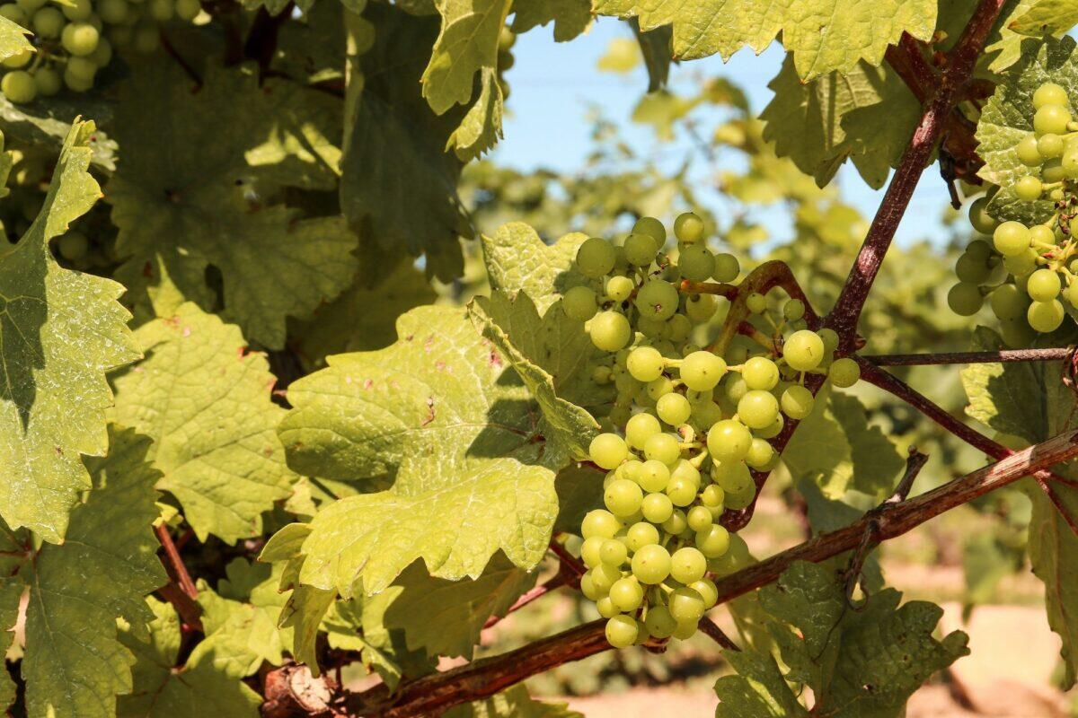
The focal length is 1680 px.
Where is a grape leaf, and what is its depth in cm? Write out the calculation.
Pixel: (227, 195)
Endpoints: (161, 61), (284, 341)
Size in the image = √((284 - 161)² + (341 - 61)²) = 306 px
Physical size ≈ 12.9 cm
Depth = focal length × physical size / size in the image = 1680 × 12.9 / 306 = 70.8 cm
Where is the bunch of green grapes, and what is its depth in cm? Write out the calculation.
Pixel: (681, 423)
Endpoints: (658, 636), (697, 220)
Size in the image = √((697 - 658)² + (636 - 220)²) = 418 px
Physical size ≈ 12.9 cm
Depth = focal length × physical size / size in the image = 1680 × 12.9 / 418 = 51.8 cm
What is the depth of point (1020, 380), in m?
0.604
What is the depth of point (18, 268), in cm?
52.9
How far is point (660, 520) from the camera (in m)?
0.504
